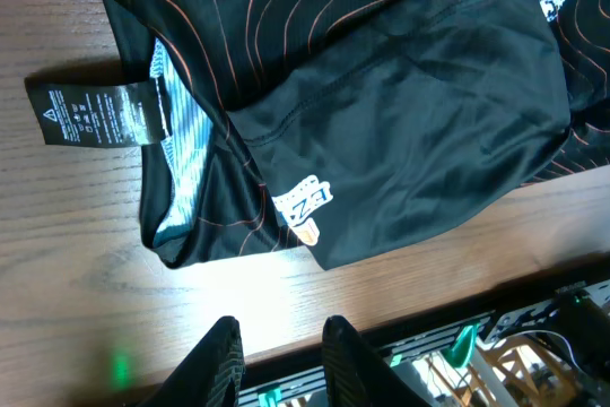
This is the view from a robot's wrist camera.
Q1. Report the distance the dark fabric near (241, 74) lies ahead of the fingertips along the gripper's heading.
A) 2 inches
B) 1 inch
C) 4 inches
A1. C

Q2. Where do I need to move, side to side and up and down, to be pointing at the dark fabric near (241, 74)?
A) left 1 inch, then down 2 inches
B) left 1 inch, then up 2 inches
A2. B

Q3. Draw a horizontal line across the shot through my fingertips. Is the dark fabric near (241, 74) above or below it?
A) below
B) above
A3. B

